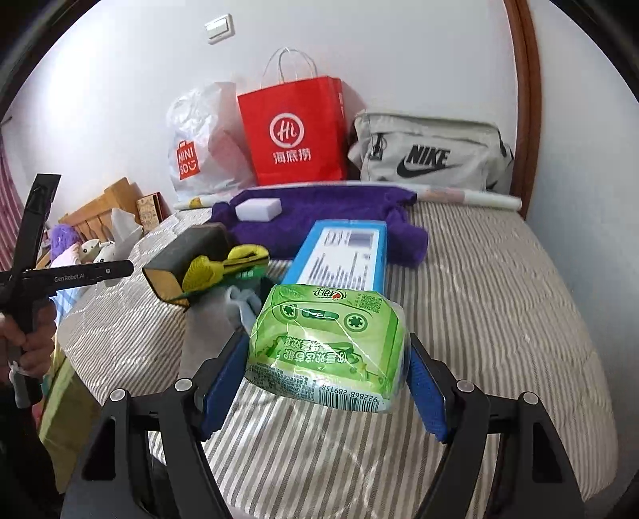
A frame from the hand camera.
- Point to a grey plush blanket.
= No grey plush blanket in this image.
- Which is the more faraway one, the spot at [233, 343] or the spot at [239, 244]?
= spot at [239, 244]
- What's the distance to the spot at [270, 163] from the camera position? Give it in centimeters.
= 56.1
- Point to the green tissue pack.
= [326, 347]
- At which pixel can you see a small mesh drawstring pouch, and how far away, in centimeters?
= No small mesh drawstring pouch in this image.
